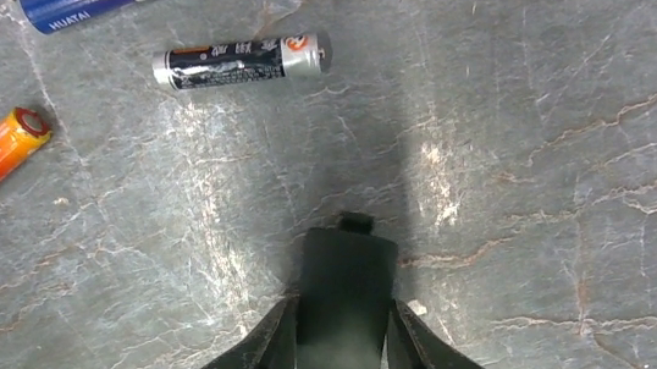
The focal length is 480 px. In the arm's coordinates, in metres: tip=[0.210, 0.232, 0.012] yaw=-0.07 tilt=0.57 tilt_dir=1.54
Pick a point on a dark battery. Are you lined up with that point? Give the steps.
Dark battery: at (236, 62)
Spot straight below the gripper: (339, 314)
Gap right in the image ≈ -0.025 m
Gap up in the image ≈ 0.073 m
Image right, in the arm's axes = (cos(yaw), sin(yaw)) = (cos(-0.07), sin(-0.07)) = (0.998, -0.070)
Image up, in the arm's axes = (-sin(yaw), cos(yaw)) = (0.070, 0.998)
Move = gap right * image right + gap up * image up = -0.025 * (0.998, -0.070) + 0.073 * (0.070, 0.998) = (-0.020, 0.075) m
New position = tip + move = (0.210, 0.232) + (-0.020, 0.075) = (0.190, 0.307) m
Distance to move = sqrt((-0.020)^2 + 0.075^2) = 0.078 m
Lined up (within 0.02 m)? 0.078 >= 0.02, so no
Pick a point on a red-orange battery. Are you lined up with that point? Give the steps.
Red-orange battery: at (22, 132)
Spot straight below the gripper: (339, 314)
Gap right in the image ≈ -0.083 m
Gap up in the image ≈ 0.056 m
Image right, in the arm's axes = (cos(yaw), sin(yaw)) = (cos(-0.07), sin(-0.07)) = (0.998, -0.070)
Image up, in the arm's axes = (-sin(yaw), cos(yaw)) = (0.070, 0.998)
Move = gap right * image right + gap up * image up = -0.083 * (0.998, -0.070) + 0.056 * (0.070, 0.998) = (-0.079, 0.062) m
New position = tip + move = (0.210, 0.232) + (-0.079, 0.062) = (0.131, 0.294) m
Distance to move = sqrt((-0.079)^2 + 0.062^2) = 0.100 m
Lined up (within 0.02 m)? 0.100 >= 0.02, so no
